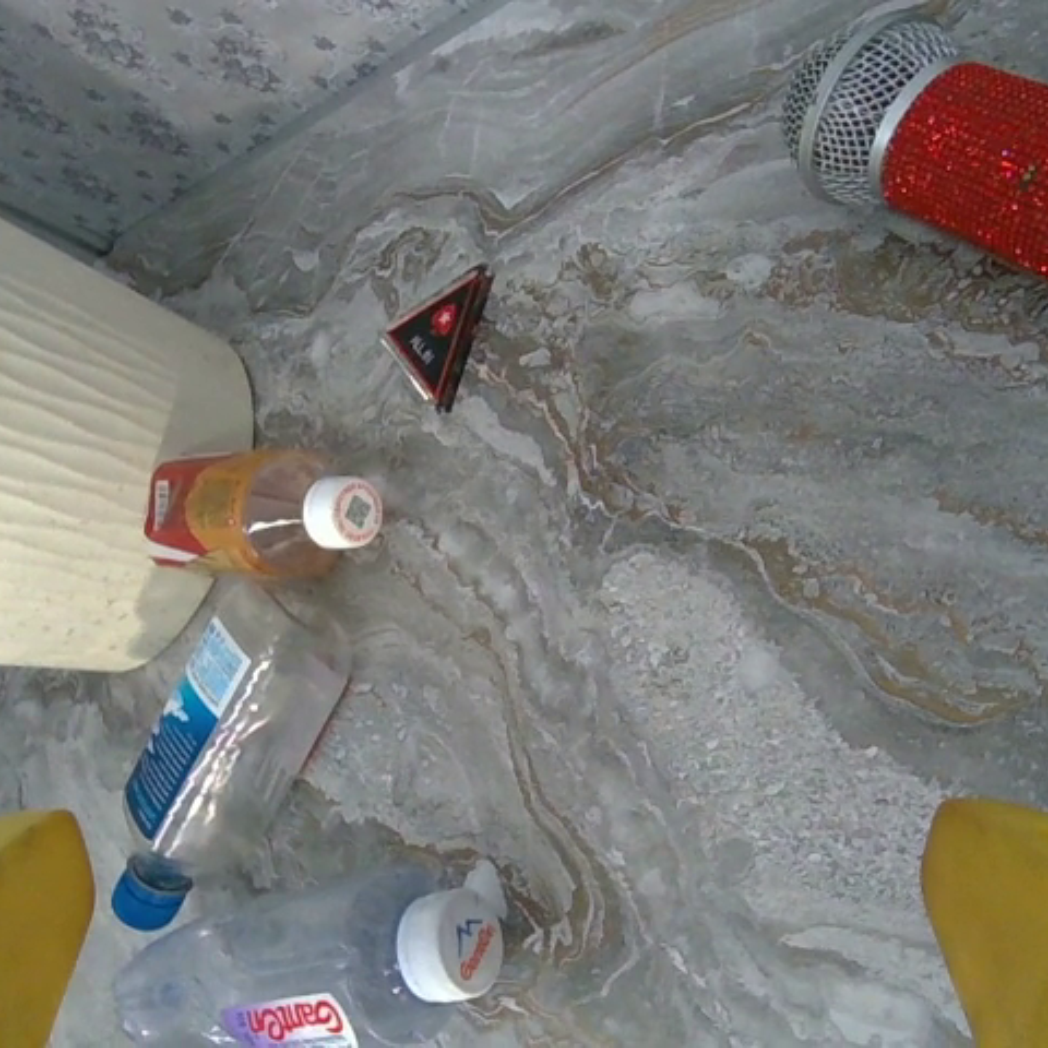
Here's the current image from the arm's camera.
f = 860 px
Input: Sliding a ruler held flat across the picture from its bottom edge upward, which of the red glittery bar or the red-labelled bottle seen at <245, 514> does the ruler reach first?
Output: the red-labelled bottle
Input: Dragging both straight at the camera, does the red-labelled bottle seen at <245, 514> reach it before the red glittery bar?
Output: no
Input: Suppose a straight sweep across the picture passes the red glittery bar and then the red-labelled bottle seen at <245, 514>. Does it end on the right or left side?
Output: left
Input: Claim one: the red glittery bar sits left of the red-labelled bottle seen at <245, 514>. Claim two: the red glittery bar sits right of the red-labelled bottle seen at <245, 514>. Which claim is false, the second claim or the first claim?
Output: the first claim
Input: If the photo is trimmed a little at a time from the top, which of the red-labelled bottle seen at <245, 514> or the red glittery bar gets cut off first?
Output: the red glittery bar
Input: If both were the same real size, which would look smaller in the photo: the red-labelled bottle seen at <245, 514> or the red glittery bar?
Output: the red-labelled bottle
